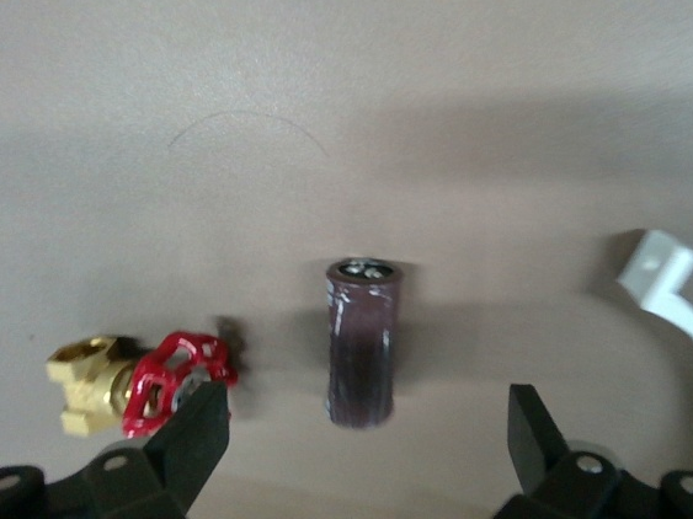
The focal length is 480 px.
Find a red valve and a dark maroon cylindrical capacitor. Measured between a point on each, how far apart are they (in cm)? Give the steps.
Red valve: pixel (137, 376), depth ~ 16.8 cm
Dark maroon cylindrical capacitor: pixel (363, 341), depth ~ 18.1 cm
Offset across the image ~ 8.1 cm
Depth offset = 18.1 - 16.8 = 1.3 cm
Total distance = sqrt(offset across the image**2 + depth offset**2) = sqrt(8.1**2 + 1.3**2) = 8.2 cm
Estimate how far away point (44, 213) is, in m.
0.201
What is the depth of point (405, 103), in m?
0.181
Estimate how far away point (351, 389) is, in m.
0.184
